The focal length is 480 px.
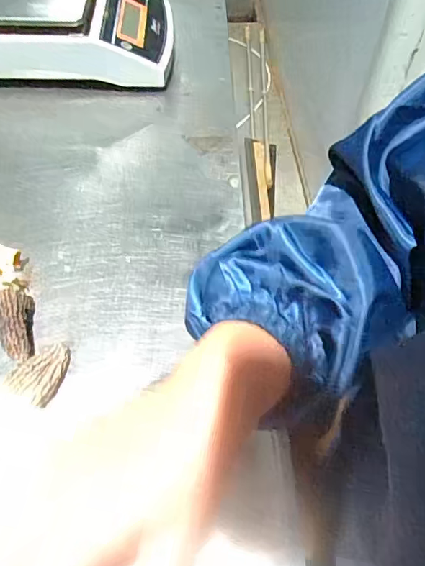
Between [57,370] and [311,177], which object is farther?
[311,177]

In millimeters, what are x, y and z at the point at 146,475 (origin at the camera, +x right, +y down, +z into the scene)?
(-31, 91, 238)

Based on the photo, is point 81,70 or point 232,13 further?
point 232,13

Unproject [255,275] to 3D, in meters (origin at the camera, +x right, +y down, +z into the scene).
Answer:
(0.026, -0.005, 0.298)

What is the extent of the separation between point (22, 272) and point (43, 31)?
289mm

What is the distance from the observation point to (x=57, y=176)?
51.3 centimetres

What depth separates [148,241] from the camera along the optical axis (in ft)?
1.524

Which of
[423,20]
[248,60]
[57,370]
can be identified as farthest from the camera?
[248,60]

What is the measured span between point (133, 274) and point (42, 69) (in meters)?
0.309

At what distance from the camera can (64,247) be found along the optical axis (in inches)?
18.06

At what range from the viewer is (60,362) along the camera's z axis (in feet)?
1.243

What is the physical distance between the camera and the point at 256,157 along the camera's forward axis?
1468 millimetres

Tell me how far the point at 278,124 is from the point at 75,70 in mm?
1120

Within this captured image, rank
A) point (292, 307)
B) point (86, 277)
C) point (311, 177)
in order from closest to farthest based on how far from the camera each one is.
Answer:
point (292, 307) < point (86, 277) < point (311, 177)

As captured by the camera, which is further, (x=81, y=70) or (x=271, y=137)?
(x=271, y=137)

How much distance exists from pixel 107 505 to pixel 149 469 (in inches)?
0.94

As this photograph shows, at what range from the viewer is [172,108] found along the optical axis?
1.919ft

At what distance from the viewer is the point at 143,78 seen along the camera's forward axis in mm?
576

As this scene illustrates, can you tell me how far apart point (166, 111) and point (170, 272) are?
24.7 cm

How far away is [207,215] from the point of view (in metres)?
0.485

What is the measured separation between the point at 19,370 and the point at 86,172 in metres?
0.236

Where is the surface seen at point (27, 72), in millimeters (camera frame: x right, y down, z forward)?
(-225, -257, 573)

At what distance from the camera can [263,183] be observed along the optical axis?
1.472 meters
